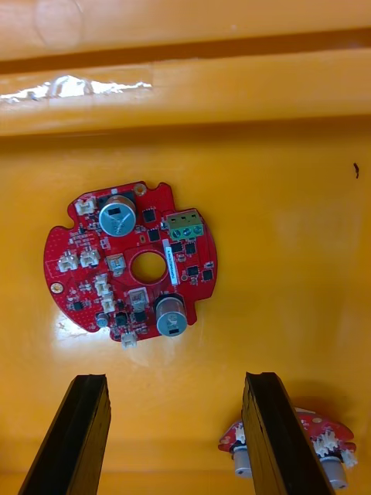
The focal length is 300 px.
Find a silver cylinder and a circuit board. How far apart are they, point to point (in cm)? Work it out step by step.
Silver cylinder: at (170, 317), depth ≈ 15.7 cm
Circuit board: at (90, 272), depth ≈ 16.1 cm
Gap across the image ≈ 4.8 cm
Depth gap = 16.1 - 15.7 = 0.4 cm
Distance = sqrt(gap across the image^2 + depth gap^2) = sqrt(4.8^2 + 0.4^2) = 4.8 cm
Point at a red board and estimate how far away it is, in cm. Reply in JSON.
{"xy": [73, 288], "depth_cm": 16.4}
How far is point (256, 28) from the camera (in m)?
0.127
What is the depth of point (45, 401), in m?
0.220
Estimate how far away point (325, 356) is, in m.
0.194
